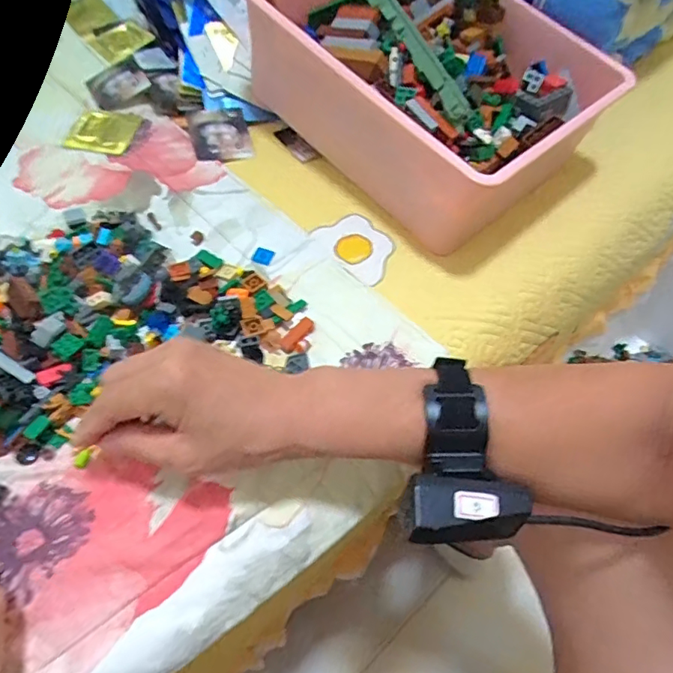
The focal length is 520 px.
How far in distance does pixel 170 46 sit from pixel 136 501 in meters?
0.521

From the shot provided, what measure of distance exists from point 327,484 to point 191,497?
0.301 feet

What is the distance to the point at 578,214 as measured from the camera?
0.530 meters

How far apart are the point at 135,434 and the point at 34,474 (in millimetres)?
95

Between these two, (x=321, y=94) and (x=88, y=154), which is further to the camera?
(x=88, y=154)

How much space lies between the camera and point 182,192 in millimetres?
496

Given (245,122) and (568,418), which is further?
(245,122)

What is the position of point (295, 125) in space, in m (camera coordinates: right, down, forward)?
(-0.041, -0.213, 0.531)

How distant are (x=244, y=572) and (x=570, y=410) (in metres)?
0.219

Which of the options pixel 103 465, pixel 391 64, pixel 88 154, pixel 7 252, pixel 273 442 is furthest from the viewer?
pixel 88 154

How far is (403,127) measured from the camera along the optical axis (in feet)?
1.352

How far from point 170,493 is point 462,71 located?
0.413m

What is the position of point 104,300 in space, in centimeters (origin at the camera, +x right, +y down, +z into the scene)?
(-17.9, -2.7, 40.4)

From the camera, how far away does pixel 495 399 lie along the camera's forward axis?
12.18 inches

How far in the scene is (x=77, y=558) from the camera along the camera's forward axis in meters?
0.311

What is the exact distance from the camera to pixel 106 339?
1.276 ft

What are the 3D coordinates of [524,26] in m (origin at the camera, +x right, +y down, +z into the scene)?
(0.192, -0.316, 0.536)

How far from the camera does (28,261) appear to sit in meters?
0.419

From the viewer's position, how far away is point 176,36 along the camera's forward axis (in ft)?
1.876

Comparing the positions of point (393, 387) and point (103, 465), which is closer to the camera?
point (393, 387)

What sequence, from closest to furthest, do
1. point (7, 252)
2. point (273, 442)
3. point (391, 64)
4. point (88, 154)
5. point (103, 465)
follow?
point (273, 442)
point (103, 465)
point (7, 252)
point (391, 64)
point (88, 154)

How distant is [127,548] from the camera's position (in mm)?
313

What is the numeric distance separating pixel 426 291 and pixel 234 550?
25.4 cm
